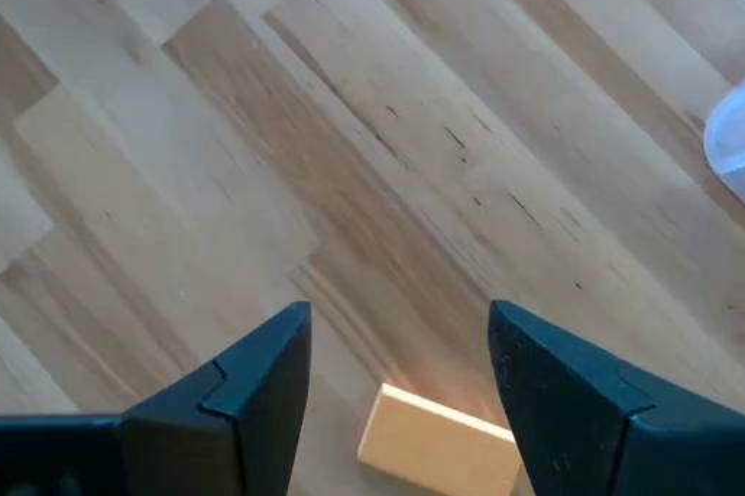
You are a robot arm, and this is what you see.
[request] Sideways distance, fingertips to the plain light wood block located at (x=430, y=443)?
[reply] right by 0.017 m
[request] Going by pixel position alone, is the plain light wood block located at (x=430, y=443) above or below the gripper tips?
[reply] below
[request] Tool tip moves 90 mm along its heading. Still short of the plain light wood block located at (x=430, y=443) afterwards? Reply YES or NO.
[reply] NO
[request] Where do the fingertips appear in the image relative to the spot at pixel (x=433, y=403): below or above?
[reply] above
